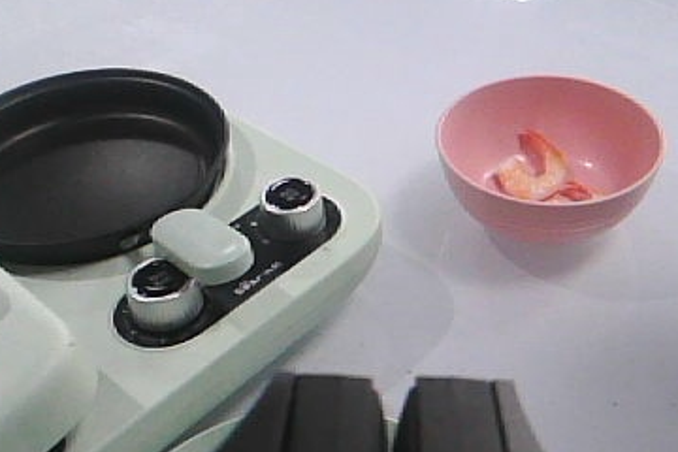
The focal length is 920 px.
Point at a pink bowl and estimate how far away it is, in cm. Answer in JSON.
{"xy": [613, 144], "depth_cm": 58.7}
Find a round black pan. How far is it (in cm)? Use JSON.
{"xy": [61, 172], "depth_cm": 55.2}
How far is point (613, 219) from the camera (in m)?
0.524
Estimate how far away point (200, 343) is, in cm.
43.3
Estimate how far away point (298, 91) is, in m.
0.712
